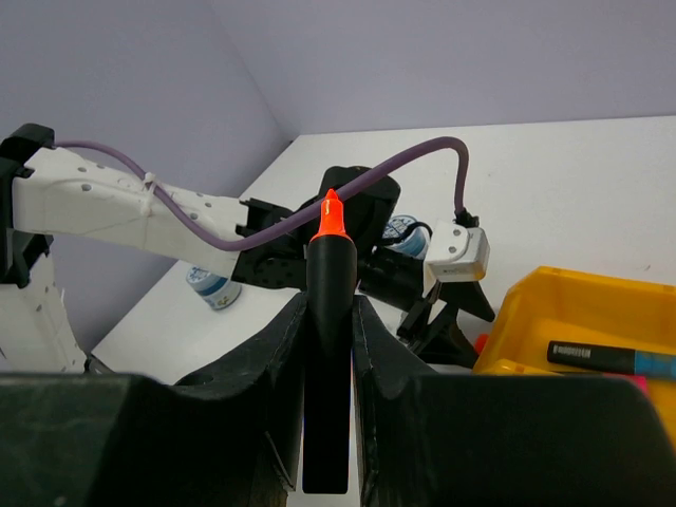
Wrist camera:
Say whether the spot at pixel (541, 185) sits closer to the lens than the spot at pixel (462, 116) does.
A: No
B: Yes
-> B: Yes
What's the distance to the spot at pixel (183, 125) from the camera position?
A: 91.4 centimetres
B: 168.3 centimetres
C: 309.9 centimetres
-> A: 91.4 centimetres
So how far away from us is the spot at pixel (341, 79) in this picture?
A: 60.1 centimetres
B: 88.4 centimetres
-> B: 88.4 centimetres
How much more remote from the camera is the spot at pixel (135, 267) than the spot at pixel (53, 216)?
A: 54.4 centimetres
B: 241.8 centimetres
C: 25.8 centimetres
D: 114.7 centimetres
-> A: 54.4 centimetres
